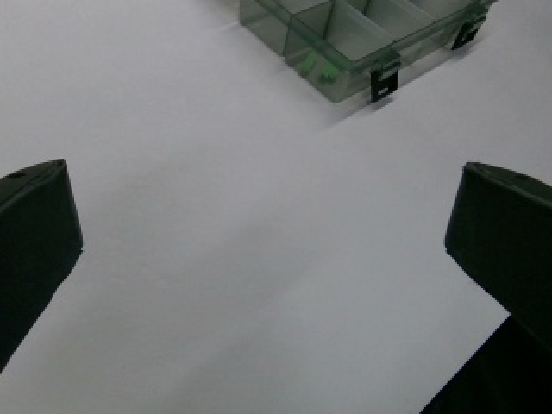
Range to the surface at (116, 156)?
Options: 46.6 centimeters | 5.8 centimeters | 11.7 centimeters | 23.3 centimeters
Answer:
23.3 centimeters
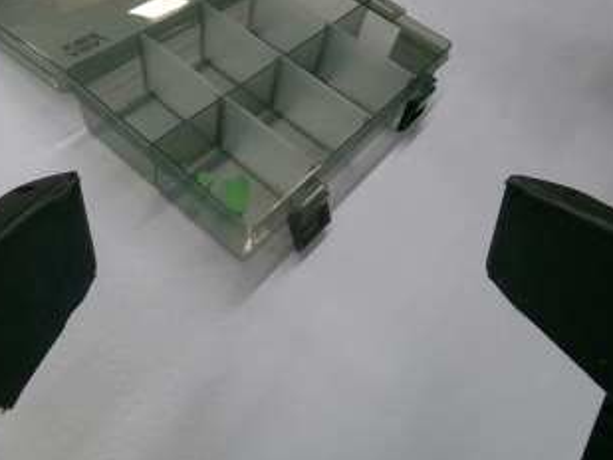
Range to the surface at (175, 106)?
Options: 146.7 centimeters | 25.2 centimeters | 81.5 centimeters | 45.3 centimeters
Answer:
25.2 centimeters
